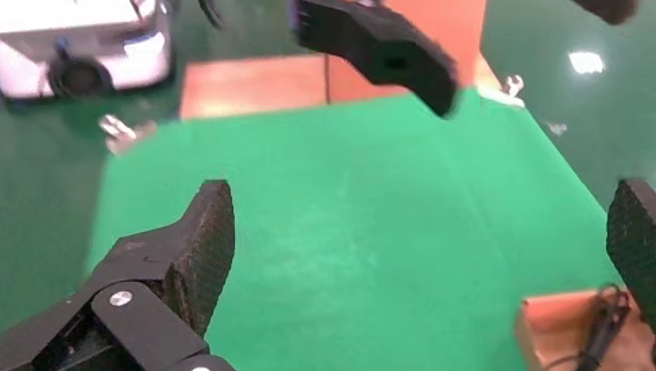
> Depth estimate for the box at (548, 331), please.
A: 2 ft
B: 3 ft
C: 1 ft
A
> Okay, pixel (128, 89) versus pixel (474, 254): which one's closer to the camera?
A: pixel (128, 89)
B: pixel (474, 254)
B
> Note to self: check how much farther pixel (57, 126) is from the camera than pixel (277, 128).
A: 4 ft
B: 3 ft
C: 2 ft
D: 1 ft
A
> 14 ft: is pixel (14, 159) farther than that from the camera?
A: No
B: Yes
A
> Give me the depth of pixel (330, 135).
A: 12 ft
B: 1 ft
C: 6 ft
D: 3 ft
D
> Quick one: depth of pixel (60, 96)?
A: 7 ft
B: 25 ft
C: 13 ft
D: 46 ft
A
